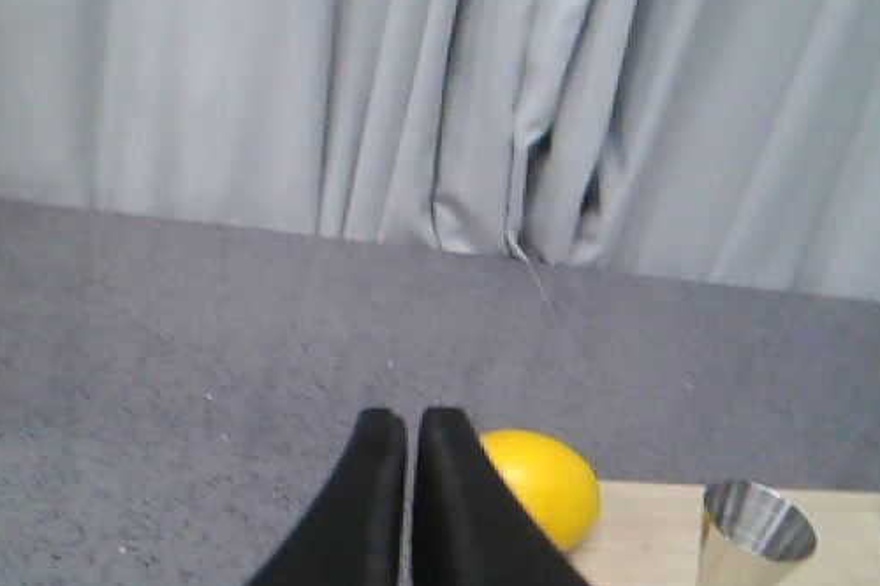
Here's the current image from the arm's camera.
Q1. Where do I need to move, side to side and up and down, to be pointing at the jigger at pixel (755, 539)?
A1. Right by 6.1 inches, down by 7.7 inches.

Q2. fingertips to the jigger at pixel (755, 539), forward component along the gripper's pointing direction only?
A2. 8.5 inches.

